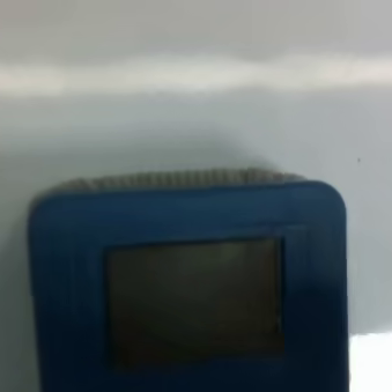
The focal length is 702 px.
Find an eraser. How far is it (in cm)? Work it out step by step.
Position in the image: (189, 370)
Opposite edges: (38, 366), (347, 360)
Apparent size = √((347 − 38)² + (366 − 360)²) = 309 px
Actual size ≈ 5.4 cm
Distance from the camera = focal length × actual size ÷ apparent size = 702 × 5.4 ÷ 309 = 12.3 cm
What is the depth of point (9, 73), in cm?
14.3
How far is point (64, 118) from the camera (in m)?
0.146
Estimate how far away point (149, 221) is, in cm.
11.8
